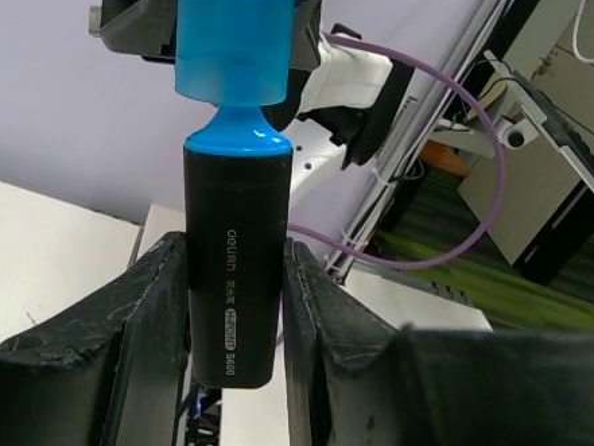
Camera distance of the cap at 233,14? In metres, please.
0.109 m
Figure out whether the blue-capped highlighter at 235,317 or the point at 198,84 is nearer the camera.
The blue-capped highlighter at 235,317
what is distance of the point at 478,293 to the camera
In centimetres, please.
293.1 cm
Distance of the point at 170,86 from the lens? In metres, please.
0.691 m
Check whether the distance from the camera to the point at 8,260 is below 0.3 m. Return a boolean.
False
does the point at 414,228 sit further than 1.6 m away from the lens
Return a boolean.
True
